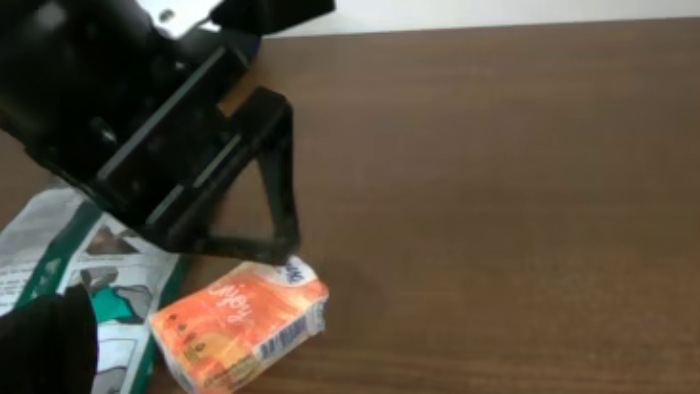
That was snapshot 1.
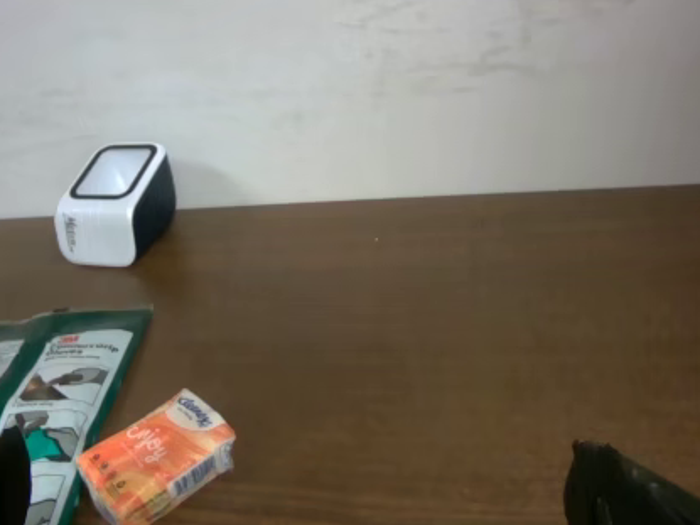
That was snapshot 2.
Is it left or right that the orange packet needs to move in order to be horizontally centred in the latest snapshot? right
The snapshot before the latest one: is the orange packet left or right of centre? left
